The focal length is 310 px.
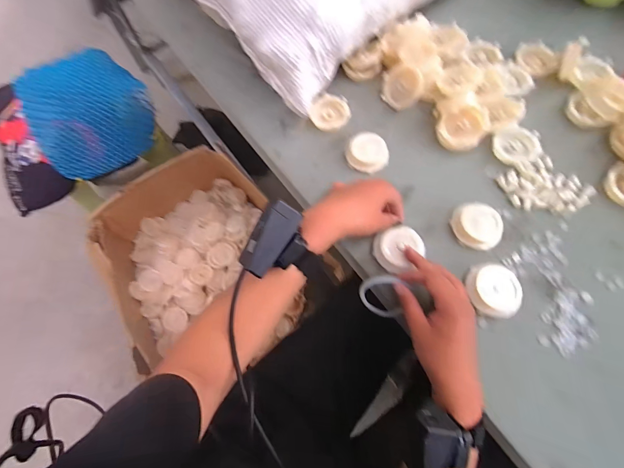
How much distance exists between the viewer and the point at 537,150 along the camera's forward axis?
431mm

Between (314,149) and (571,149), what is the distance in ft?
1.194

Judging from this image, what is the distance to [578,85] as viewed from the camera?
452 mm

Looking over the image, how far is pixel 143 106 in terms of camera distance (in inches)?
30.36

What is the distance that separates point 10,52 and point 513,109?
2496 millimetres

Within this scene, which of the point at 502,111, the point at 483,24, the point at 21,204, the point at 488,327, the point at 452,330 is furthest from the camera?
the point at 21,204

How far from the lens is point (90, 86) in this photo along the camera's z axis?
718 mm

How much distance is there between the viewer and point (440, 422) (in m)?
0.270

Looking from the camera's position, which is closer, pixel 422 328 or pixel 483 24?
pixel 422 328

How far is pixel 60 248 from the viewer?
116.3 centimetres

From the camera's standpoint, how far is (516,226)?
405 millimetres

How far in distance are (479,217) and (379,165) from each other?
139 millimetres

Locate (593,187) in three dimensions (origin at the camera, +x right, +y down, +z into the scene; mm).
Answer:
(362, -61, 419)

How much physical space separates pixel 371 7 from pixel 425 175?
0.769 feet

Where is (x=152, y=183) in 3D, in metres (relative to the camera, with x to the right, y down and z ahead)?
(-0.419, -0.134, 0.778)

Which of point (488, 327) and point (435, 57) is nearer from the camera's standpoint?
point (488, 327)

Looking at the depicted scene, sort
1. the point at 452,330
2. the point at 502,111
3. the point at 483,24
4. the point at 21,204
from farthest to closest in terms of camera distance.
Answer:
the point at 21,204 → the point at 483,24 → the point at 502,111 → the point at 452,330

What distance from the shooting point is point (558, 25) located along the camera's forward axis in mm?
555

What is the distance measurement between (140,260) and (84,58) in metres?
0.553

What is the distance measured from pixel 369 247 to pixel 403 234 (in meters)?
0.044

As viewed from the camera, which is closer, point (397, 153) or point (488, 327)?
point (488, 327)

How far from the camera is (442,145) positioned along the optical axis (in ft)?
1.455

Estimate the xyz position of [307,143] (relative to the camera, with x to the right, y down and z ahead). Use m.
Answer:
(-0.007, -0.135, 0.453)
